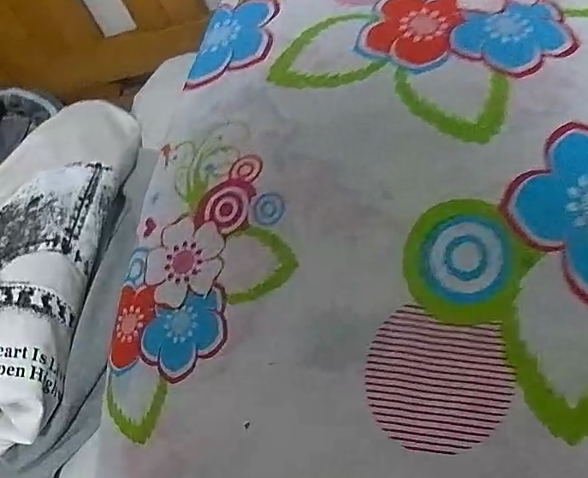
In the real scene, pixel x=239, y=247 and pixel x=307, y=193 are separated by 4.0 cm, point to point.
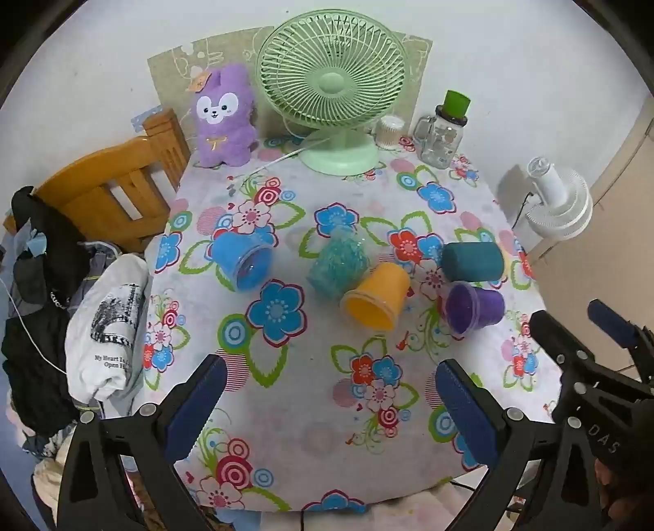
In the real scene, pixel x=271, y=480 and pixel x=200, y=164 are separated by 60.4 cm, point to point.
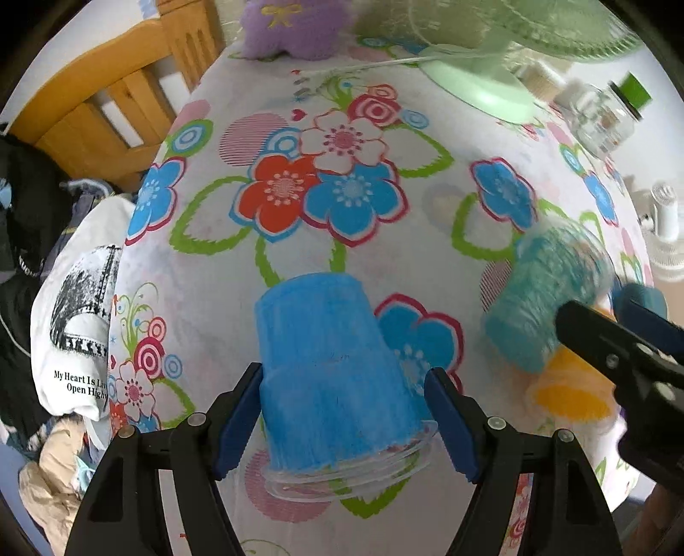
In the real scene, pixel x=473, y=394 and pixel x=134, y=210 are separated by 29.9 cm, point to point.
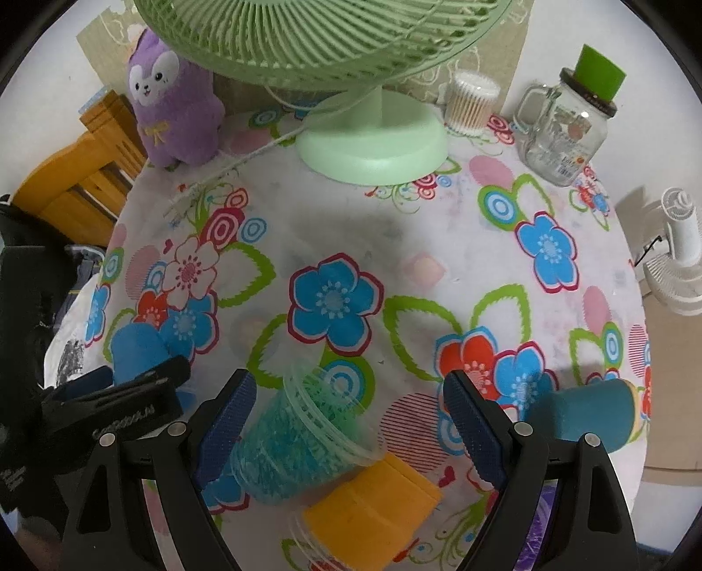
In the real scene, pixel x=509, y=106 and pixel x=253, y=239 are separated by 39.8 cm, point to point.
